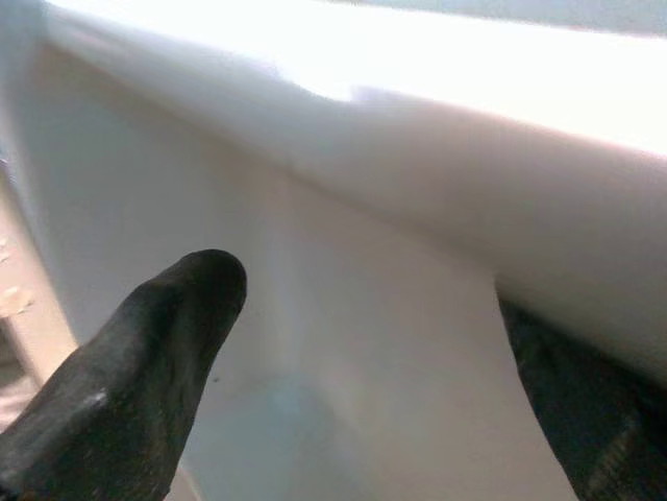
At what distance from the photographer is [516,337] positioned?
0.08m

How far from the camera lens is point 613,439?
0.202 ft

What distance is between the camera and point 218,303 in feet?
0.28

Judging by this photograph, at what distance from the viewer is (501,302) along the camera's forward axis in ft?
0.29

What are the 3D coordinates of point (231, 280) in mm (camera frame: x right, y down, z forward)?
(-22, 8, 94)

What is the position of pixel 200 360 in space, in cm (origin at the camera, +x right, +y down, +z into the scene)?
(-2.5, 2.2, 7.9)

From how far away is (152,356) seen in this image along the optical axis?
0.06 m

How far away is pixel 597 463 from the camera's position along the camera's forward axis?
0.07m

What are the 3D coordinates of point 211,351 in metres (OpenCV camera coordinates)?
(-0.025, 0.022, 0.085)

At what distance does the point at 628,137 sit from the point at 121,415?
0.08 metres

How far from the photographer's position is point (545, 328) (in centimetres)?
7.4

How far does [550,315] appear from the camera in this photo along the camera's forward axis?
0.250ft

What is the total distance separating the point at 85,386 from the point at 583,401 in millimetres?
74

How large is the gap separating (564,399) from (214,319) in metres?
0.07

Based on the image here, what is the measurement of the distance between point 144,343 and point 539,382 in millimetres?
69

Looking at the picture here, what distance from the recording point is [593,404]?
6.5 cm
